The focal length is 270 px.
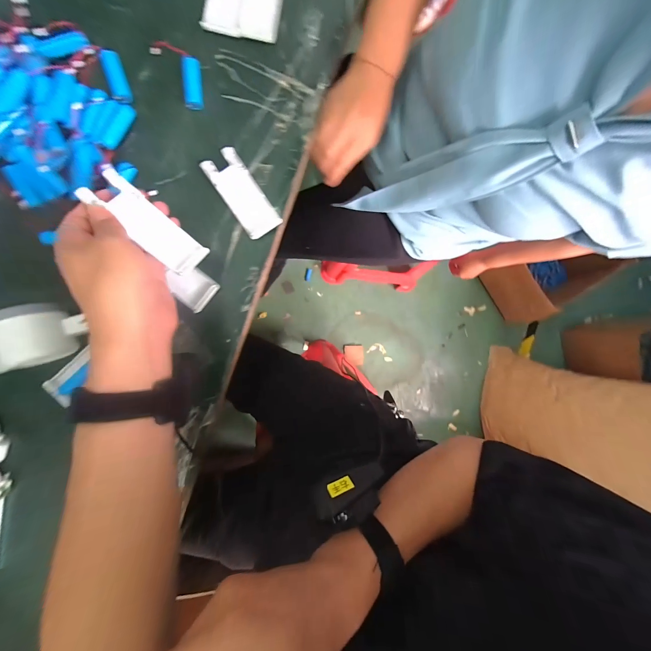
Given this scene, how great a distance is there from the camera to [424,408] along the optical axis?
1178 millimetres

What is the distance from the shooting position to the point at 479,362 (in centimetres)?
121.4

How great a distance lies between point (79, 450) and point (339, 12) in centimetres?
52.9

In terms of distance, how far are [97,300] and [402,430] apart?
44.1 cm

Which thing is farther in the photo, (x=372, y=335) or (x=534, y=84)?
(x=372, y=335)

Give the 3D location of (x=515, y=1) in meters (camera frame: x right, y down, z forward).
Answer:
(0.159, -0.272, 0.229)

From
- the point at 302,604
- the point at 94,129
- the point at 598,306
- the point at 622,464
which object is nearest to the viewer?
the point at 302,604

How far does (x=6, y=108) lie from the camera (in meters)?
0.283

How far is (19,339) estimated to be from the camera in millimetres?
274

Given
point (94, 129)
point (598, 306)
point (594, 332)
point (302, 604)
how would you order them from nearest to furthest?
point (302, 604) < point (94, 129) < point (594, 332) < point (598, 306)

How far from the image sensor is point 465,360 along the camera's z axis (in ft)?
3.931

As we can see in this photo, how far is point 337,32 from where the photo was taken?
1.102 feet

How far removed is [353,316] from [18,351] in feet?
3.139

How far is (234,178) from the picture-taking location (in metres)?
0.323

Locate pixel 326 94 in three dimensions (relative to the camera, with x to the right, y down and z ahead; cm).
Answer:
(0.1, -28.4, 33.7)

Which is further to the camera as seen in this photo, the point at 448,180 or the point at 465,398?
the point at 465,398

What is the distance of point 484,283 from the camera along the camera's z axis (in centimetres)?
123.6

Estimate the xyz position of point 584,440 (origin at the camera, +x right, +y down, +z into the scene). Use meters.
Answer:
(0.850, 0.377, 0.900)

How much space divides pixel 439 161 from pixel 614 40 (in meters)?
0.155

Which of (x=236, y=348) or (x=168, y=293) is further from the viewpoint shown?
(x=236, y=348)

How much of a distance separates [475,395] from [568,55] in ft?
3.931

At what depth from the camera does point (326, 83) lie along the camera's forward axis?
336 mm

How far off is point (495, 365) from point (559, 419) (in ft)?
0.925
